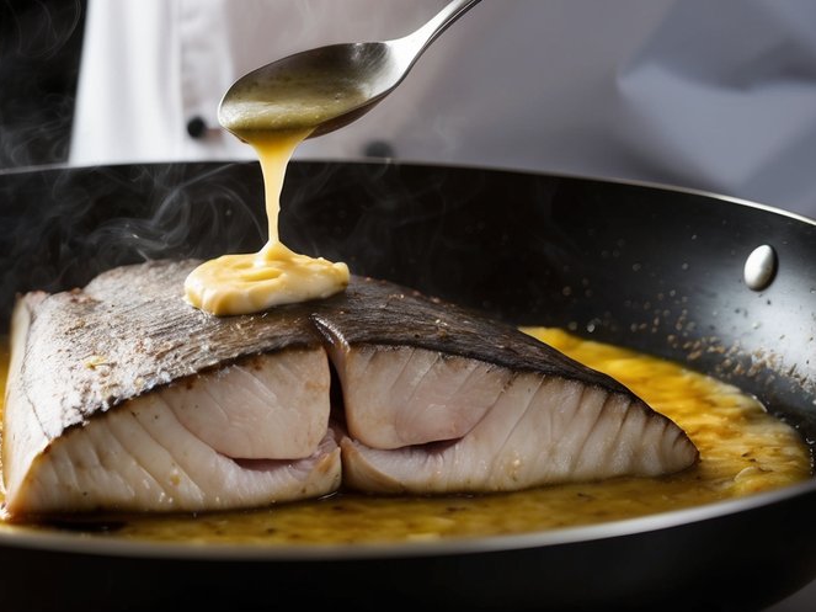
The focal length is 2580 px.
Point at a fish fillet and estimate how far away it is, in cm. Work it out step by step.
Pixel: (296, 404)
Edges: (9, 393), (684, 435)
Span in pixels = √((684 − 9)² + (435 − 393)²) = 676 px
True span ≈ 21.9 cm
Depth = focal length × true span / span in pixels = 2580 × 21.9 / 676 = 83.6 cm
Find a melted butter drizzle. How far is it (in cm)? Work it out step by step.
Pixel: (273, 256)
Edges: (251, 312), (293, 131)
Span in pixels = √((293 − 251)² + (312 − 131)²) = 186 px
True span ≈ 6.3 cm
Depth = focal length × true span / span in pixels = 2580 × 6.3 / 186 = 87.4 cm
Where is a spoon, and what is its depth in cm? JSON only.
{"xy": [385, 64], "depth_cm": 89.6}
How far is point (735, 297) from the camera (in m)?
0.926
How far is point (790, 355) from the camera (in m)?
0.902
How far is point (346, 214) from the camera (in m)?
1.000
